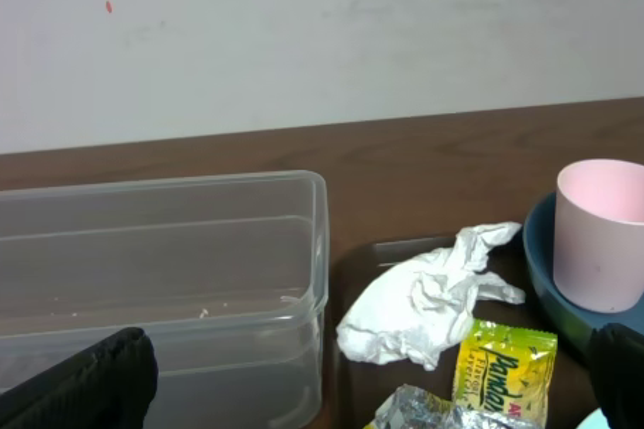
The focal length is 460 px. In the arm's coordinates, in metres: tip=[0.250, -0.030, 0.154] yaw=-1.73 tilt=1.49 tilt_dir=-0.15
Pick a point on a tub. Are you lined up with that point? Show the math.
Tub: pixel (125, 279)
Where the gripper would land, going straight down: below the image
Offset right in the image ≈ -0.179 m
Offset up in the image ≈ 0.185 m
Image right, in the arm's axes = (cos(yaw), sin(yaw)) = (cos(-1.73), sin(-1.73)) = (-0.159, -0.987)
Image up, in the arm's axes = (-sin(yaw), cos(yaw)) = (0.987, -0.159)
Move = offset right * image right + offset up * image up = -0.179 * (-0.159, -0.987) + 0.185 * (0.987, -0.159) = (0.211, 0.147) m
New position = tip + move = (0.250, -0.030) + (0.211, 0.147) = (0.461, 0.117) m
Length of the move = sqrt(0.211^2 + 0.147^2) = 0.257 m
Lined up (within 0.02 m)? 0.257 >= 0.02, so no
